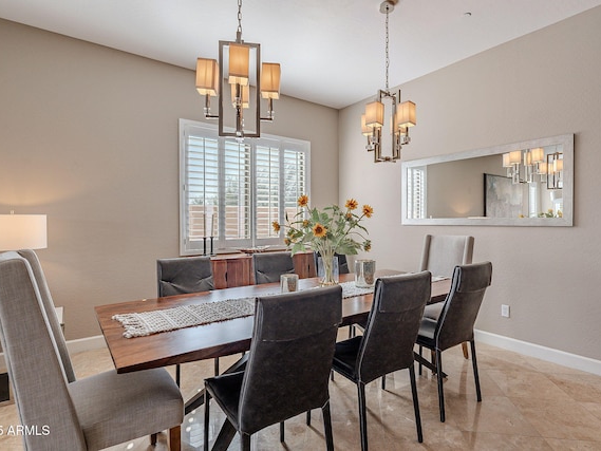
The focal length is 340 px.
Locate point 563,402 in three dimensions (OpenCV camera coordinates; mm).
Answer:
(1787, 1205, 2277)

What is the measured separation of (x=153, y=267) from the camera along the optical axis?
3.65 meters

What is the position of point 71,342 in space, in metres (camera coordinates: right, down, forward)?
(-2.11, 1.08, 3.24)

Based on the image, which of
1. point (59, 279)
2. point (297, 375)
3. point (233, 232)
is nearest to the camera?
point (297, 375)

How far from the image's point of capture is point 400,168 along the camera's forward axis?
14.1ft

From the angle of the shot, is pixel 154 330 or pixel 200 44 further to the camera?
pixel 200 44

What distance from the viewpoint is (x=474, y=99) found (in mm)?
3511

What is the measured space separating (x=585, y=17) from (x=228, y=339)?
3.63 m

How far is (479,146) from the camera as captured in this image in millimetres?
3486

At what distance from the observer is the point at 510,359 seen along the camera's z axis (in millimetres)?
3009

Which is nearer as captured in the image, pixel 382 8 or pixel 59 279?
pixel 382 8

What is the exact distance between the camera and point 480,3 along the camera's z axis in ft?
8.66

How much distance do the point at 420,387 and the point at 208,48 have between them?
3553 mm

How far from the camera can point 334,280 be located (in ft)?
8.20

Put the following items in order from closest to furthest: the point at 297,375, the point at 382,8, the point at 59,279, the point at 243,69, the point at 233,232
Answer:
the point at 297,375 → the point at 243,69 → the point at 382,8 → the point at 59,279 → the point at 233,232

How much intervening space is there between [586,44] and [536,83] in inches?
16.5

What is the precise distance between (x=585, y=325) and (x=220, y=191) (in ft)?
12.3

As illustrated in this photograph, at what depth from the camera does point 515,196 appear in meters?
3.16

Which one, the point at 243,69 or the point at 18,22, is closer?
the point at 243,69

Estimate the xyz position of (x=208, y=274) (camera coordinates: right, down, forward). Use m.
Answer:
(-0.69, 0.37, 2.62)

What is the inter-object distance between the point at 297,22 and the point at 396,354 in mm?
2715

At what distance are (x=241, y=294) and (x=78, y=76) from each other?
2686mm

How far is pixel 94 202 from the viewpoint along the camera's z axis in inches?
132
